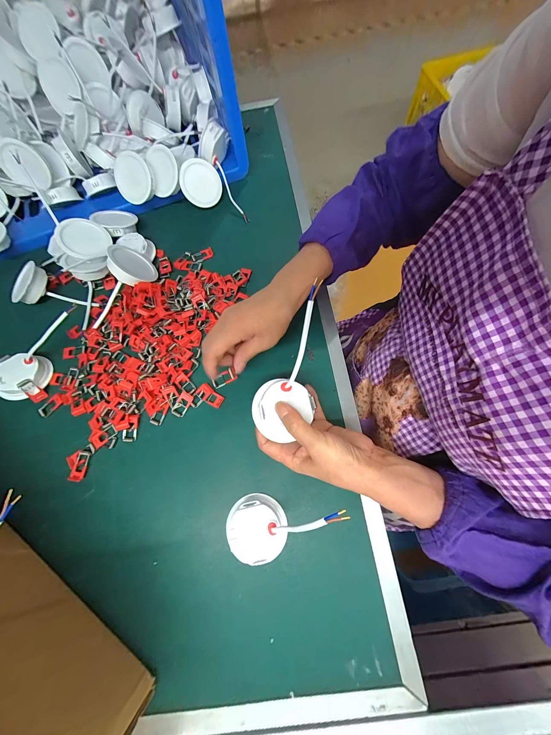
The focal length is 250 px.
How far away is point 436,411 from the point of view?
23.4cm

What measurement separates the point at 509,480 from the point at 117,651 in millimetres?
405

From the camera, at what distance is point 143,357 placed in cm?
37.3

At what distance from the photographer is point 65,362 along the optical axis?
0.383 m

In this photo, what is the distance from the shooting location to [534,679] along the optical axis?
0.843 feet

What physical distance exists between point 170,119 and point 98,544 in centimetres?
71.9

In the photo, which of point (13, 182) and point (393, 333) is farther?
point (13, 182)

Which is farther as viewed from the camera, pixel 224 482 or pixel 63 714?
pixel 224 482

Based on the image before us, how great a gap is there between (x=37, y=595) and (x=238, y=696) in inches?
9.05

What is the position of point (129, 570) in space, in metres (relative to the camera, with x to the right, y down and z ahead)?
(-0.173, 0.240, 0.293)

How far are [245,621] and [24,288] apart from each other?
1.822ft

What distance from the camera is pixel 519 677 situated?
26.2 cm

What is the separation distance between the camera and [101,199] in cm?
46.1

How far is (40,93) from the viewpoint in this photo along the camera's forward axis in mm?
478

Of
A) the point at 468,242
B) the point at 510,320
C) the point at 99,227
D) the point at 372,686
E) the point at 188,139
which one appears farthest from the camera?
the point at 188,139

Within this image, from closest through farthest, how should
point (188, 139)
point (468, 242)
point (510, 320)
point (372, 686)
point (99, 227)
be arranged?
point (510, 320) < point (468, 242) < point (372, 686) < point (99, 227) < point (188, 139)

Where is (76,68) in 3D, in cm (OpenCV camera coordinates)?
(-33.7, -50.6, 41.8)

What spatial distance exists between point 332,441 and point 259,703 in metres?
0.283

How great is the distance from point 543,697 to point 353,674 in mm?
181

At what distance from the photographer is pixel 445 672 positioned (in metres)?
0.280

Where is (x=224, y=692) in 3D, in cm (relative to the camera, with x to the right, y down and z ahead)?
(-5.2, 33.3, 25.3)

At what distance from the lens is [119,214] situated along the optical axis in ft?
1.479

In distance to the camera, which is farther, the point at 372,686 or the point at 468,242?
the point at 372,686
